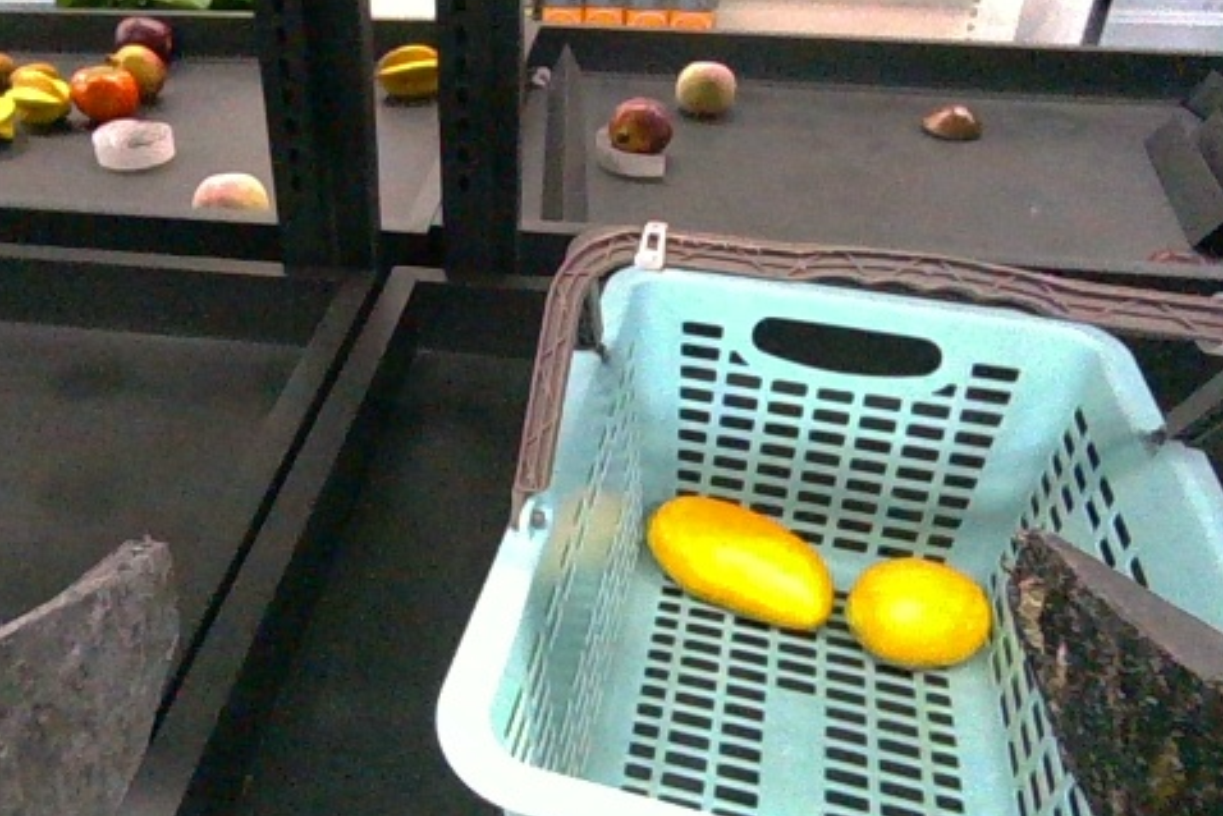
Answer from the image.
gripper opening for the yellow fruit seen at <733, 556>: 0.061 meters
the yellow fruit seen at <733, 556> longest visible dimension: 0.115 meters
